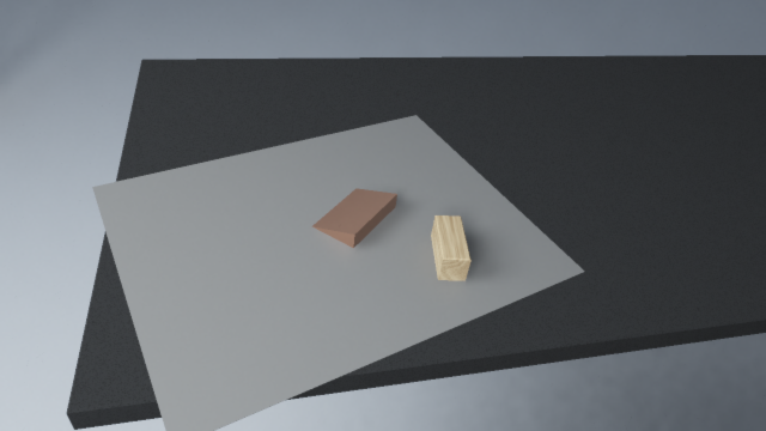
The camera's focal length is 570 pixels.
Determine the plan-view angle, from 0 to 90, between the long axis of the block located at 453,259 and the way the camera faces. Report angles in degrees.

Approx. 7 deg

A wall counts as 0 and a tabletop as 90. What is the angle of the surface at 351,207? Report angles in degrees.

Approx. 70 deg

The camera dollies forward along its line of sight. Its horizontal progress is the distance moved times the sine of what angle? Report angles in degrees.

Approx. 49 deg

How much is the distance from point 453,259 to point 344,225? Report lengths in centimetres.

Approx. 13cm

